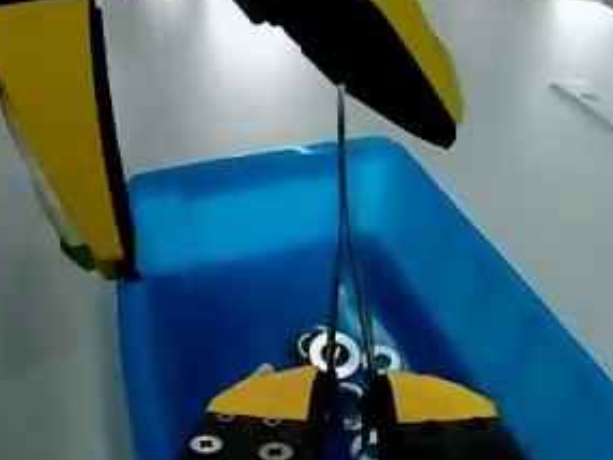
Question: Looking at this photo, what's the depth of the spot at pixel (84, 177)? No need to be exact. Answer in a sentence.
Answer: It's about 71 mm away.

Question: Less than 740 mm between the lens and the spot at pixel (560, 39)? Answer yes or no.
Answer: Yes

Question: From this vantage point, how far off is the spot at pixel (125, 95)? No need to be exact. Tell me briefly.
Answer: Looks like 340 mm.

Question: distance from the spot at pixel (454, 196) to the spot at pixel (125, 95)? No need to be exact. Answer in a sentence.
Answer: They're about 266 mm apart.

